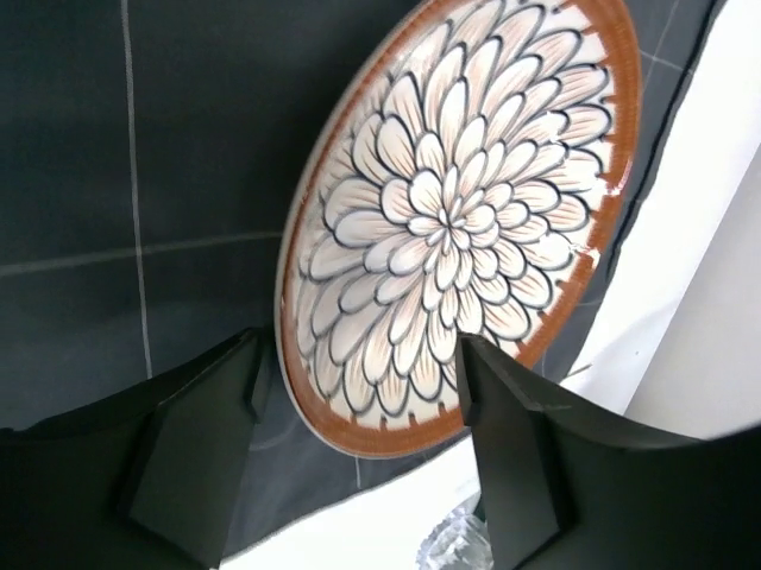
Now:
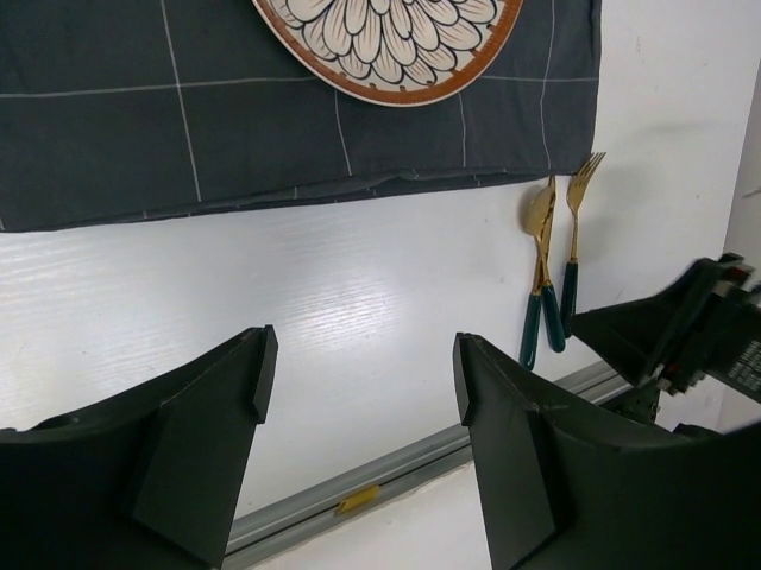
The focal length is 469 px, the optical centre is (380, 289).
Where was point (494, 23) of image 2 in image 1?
[547, 311]
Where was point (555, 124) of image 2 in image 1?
[557, 348]
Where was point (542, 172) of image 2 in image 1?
hidden
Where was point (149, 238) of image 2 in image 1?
out of view
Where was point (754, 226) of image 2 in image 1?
[665, 359]
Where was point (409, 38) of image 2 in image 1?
[453, 327]
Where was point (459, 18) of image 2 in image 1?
[511, 298]
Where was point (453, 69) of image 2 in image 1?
hidden
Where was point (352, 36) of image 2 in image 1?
[394, 346]
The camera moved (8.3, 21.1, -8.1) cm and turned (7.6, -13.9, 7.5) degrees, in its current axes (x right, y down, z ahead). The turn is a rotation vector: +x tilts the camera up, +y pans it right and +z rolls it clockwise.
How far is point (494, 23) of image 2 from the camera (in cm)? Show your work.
Match in image 1: (547, 311)
Lens distortion: small
Corrected for the turn = (547, 311) rotated by (-7.6, 13.9, -7.5) degrees = (700, 348)
Shift in y = 348 - 23 = 325 px
Pixels from centre = 348 - 289 = 59 px
Depth = (focal length * move down - pixels from centre * move ahead) / shift = (469 * 21.1 - 59 * (-8.1)) / 325 = (9895.9 - (-477.9)) / 325 = 10373.8 / 325 = 31.9 cm
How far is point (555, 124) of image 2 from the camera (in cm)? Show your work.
Match in image 1: (557, 348)
Lens distortion: small
Corrected for the turn = (557, 348) rotated by (-7.6, 13.9, -7.5) degrees = (722, 390)
Shift in y = 390 - 124 = 266 px
Pixels from centre = 390 - 289 = 101 px
Depth = (focal length * move down - pixels from centre * move ahead) / shift = (469 * 21.1 - 101 * (-8.1)) / 266 = (9895.9 - (-818.1)) / 266 = 10714 / 266 = 40.3 cm
